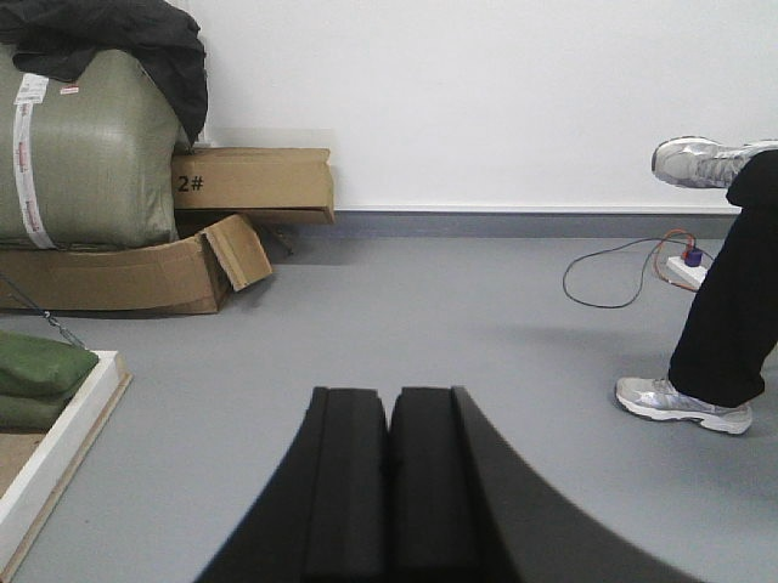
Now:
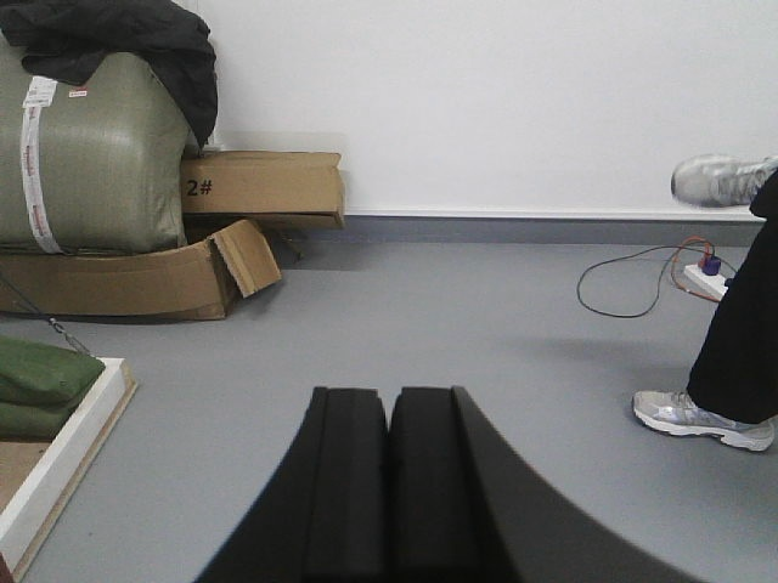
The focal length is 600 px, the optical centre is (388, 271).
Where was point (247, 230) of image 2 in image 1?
[238, 225]
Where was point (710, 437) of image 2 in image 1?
[690, 421]
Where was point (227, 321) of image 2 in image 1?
[220, 315]
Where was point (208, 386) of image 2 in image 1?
[201, 378]
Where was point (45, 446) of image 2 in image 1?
[41, 437]
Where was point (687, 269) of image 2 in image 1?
[670, 260]
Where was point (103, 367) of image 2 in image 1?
[98, 359]
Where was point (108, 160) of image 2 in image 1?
[100, 157]
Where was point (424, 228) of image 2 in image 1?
[413, 223]
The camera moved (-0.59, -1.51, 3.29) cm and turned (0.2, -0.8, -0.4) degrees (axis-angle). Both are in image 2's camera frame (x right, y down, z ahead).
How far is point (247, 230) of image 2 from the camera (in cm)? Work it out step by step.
Match in image 1: (238, 225)
Lens distortion: small
Without the rotation = (238, 225) rotated by (-0.2, 0.8, 0.4) degrees = (247, 226)
Parallax in y = 226 − 230 = -4 px, too small to triangulate
Estimated depth ≈ 188.8 cm
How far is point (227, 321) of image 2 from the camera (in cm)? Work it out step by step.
Match in image 1: (220, 315)
Lens distortion: small
Without the rotation = (220, 315) rotated by (-0.2, 0.8, 0.4) degrees = (229, 316)
Parallax in y = 316 − 321 = -5 px, too small to triangulate
Estimated depth ≈ 182.7 cm
